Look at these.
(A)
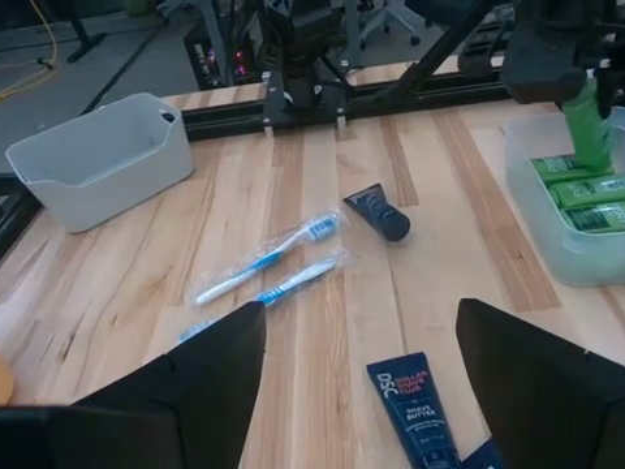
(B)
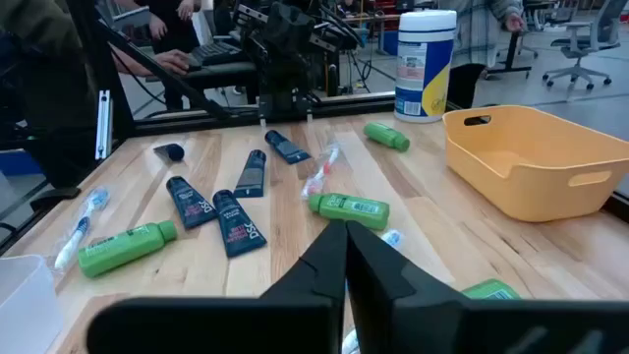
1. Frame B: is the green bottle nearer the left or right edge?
Left
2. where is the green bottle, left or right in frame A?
Right
